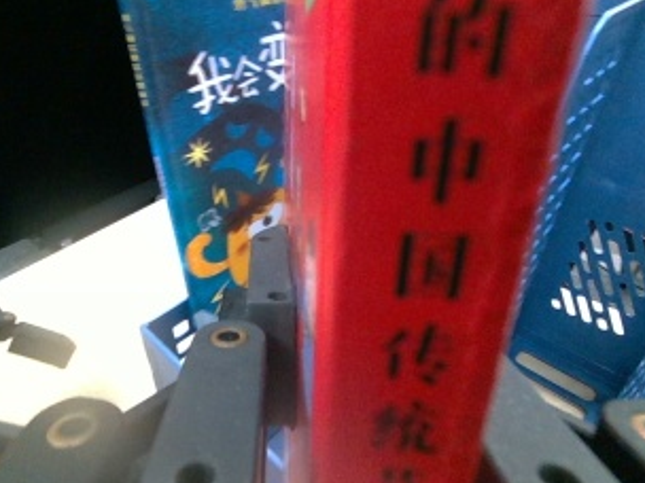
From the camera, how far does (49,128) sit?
31.55 inches

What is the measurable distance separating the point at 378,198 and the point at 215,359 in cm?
4.2

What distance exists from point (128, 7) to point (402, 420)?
0.781 feet

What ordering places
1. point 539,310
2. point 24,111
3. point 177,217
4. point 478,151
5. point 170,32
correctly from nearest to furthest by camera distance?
point 478,151 → point 170,32 → point 177,217 → point 539,310 → point 24,111

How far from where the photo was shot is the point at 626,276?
0.338 metres

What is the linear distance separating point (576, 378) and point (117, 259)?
45.3cm

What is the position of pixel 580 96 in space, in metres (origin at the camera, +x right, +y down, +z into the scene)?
(0.131, -0.075, 0.249)

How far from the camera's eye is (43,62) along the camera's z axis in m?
0.755

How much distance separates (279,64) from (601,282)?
27.4 cm

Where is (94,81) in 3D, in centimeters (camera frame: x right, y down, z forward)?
(-43.9, -30.9, 84.0)

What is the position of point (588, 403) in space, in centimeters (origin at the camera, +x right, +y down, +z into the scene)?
(19.9, 12.2, 37.1)

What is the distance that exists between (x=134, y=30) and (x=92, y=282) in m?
0.325

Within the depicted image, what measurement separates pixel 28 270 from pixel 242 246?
1.003 ft

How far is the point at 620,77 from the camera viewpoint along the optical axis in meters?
0.291

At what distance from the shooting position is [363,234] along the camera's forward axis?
39 mm

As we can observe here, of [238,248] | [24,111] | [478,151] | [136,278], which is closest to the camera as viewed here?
[478,151]

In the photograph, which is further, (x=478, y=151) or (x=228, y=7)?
(x=228, y=7)

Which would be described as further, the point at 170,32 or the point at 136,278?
the point at 136,278

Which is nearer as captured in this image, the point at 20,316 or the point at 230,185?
the point at 230,185

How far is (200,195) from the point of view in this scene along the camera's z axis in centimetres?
28.7

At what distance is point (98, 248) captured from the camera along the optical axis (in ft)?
1.682

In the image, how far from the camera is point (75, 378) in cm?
37.0

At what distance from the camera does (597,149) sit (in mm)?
313
